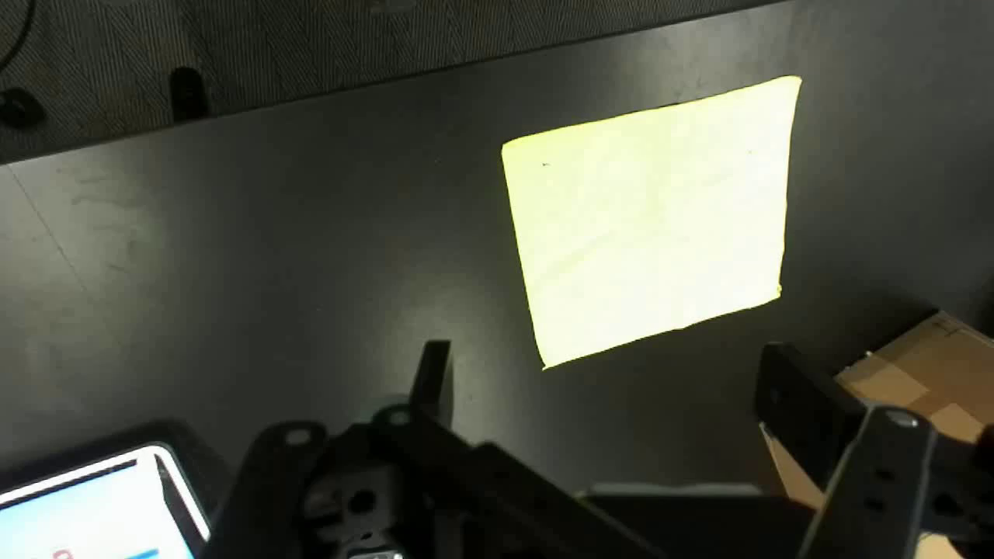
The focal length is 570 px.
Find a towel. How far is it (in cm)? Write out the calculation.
Location: (653, 225)
Endpoints: (519, 256), (787, 194)
Size in the image = √((787 − 519)² + (256 − 194)²) = 275 px
Actual size ≈ 36.1 cm
Distance = focal length × actual size / size in the image = 570 × 36.1 / 275 = 74.8 cm
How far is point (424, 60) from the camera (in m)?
1.31
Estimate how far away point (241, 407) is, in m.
0.68
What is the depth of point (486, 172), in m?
0.62
